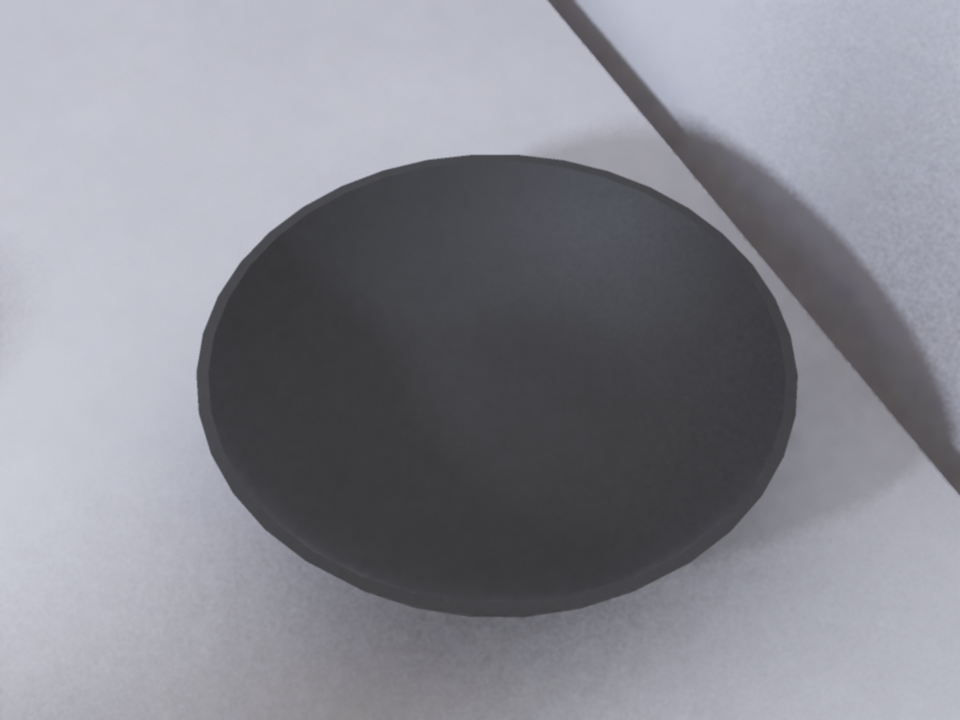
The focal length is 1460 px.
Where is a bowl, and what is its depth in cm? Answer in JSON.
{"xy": [497, 384], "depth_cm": 40.5}
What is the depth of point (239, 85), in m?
0.49
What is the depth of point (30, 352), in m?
0.42
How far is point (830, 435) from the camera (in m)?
0.40
